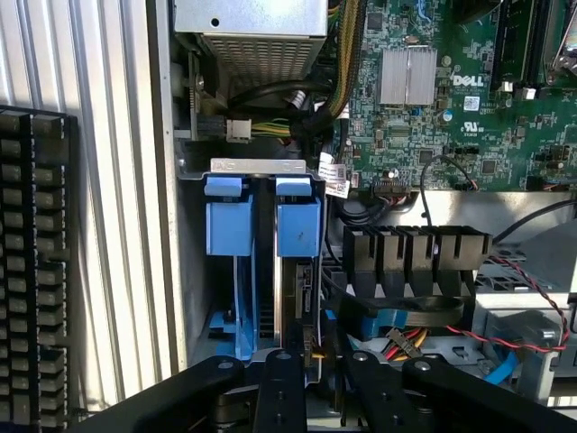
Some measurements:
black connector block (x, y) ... [415, 253]
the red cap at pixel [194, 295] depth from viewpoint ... Not in the image.
